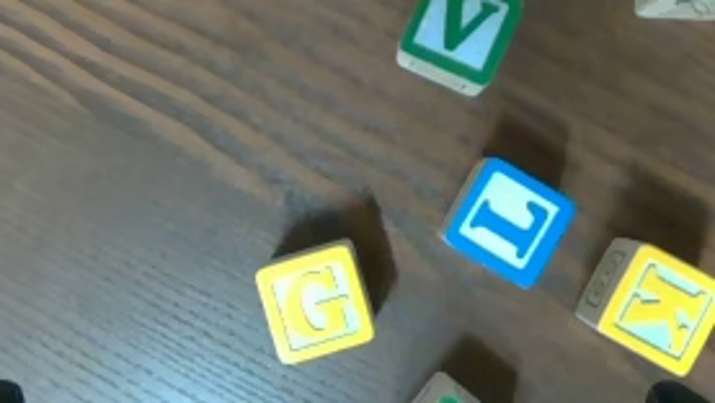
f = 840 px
Work out how far the yellow block at (313, 300) is from the camera's viewpoint. (in inches) Digits only.

10.0

I'm curious how wide the yellow block at (313, 300) is. (in inches) Digits only.

1.2

